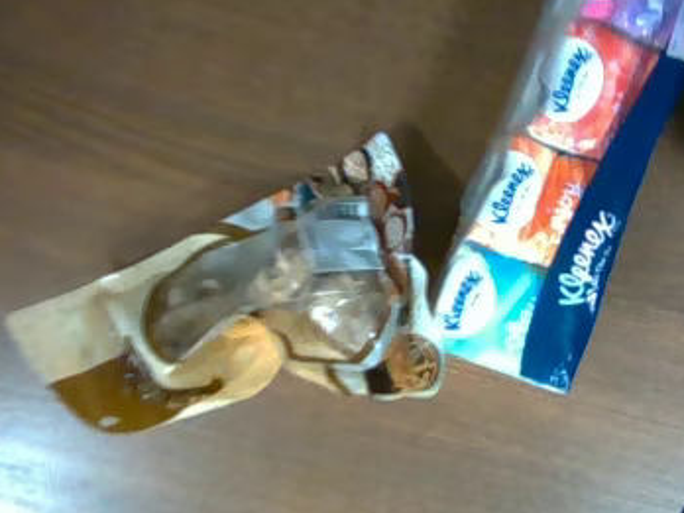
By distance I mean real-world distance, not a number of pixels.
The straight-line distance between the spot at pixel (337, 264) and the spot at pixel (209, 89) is 5.2 in.
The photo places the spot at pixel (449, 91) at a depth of 13.7 in.
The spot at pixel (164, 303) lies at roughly 13.3 in from the camera.
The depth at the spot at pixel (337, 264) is 12.2 in.
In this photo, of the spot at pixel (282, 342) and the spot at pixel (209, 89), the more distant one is the spot at pixel (209, 89).
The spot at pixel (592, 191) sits 11.1 in from the camera.
